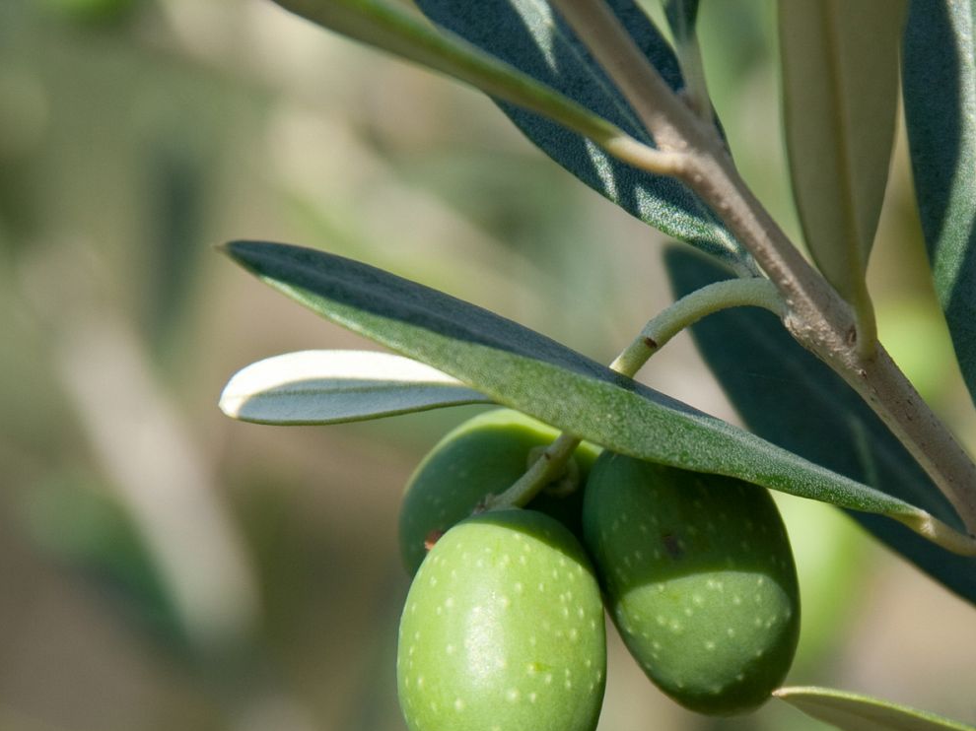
What is the distance between the camera and the olive fruit at (503,661)? Use cm. Leave out the unit. -> 17
How long is the narrow green leaf at (543,373)? Use cm. Leave out the unit. -> 5
Next, the distance between the olive cluster at (556,593) and the narrow green leaf at (543,373). Use cm. Leave out the unit. -> 2
